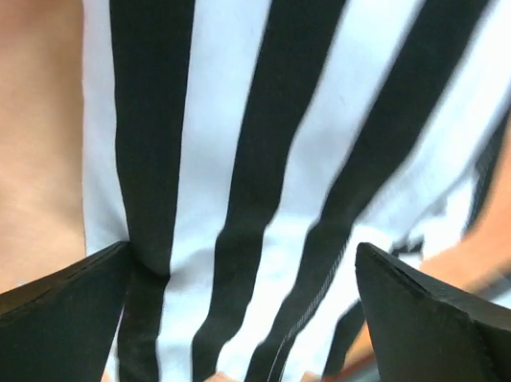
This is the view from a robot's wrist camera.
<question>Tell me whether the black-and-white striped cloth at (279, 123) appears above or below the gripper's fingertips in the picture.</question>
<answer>above</answer>
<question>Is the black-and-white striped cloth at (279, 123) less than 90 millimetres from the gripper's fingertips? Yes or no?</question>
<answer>yes</answer>
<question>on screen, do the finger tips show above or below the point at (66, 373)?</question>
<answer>above</answer>
